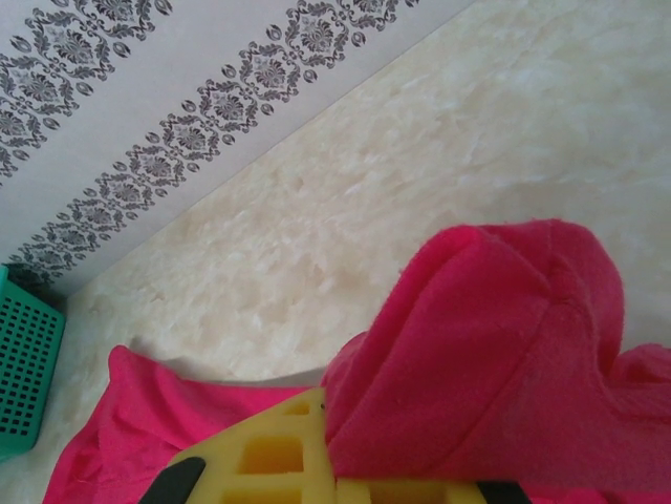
Operator: What distance separates the spot at (340,428) from the camera? A rough figure will do.
Robot: About 0.07 m.
Operator: Is the gap between the camera and the spot at (176,85) smaller than 0.6 m? (yes/no)
Robot: Yes.
Operator: Tell me if the spot at (153,160) is nearer to the camera than 0.2 m. (yes/no)
Robot: No.
Operator: Report the point-to-point distance between the spot at (176,85) and the spot at (510,372). A rough figure will do.
Robot: About 0.44 m apart.
Operator: Tell me how far into the scene the spot at (510,372) sits, measured from the camera. A rough figure will do.
Robot: That's 0.06 m.
